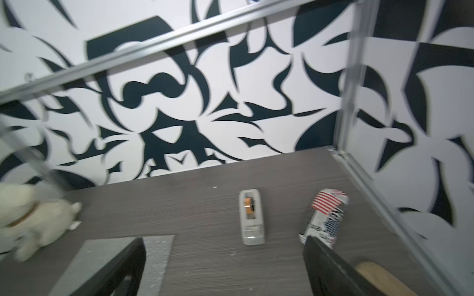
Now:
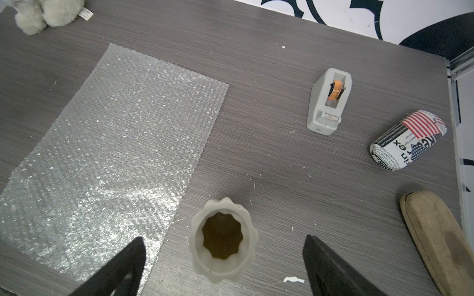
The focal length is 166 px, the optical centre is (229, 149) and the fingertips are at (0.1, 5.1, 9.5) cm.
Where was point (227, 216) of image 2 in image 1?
out of view
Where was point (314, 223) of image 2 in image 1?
out of view
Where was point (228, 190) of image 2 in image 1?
out of view
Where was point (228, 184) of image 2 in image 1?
out of view
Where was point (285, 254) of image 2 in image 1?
out of view
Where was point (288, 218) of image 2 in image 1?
out of view
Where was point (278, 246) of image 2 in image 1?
out of view
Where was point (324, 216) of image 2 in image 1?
out of view
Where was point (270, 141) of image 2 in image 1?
[215, 273]
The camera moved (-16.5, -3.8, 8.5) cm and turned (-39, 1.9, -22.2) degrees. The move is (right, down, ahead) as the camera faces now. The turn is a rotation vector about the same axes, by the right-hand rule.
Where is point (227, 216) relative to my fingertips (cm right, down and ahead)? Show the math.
Match in image 1: out of view, so can't triangulate
Depth ≈ 13.0 cm
Right of the camera ≈ -0.1 cm
Down from the camera ≈ 4.9 cm
From the fingertips = (right, down, depth) − fingertips = (-0.1, 4.9, 13.0) − (0.1, 5.1, 9.5) = (-0.2, -0.2, 3.5) cm
Is that point where the fingertips would close? no
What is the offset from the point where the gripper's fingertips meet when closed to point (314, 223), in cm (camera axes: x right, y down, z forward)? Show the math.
Match in image 1: out of view, so can't triangulate
Depth ≈ 28.9 cm
Right of the camera ≈ 14.8 cm
Down from the camera ≈ 12.1 cm
From the fingertips = (right, down, depth) − fingertips = (14.8, 12.1, 28.9) − (0.1, 5.1, 9.5) = (14.7, 7.0, 19.4) cm
Is that point where the fingertips would close? no
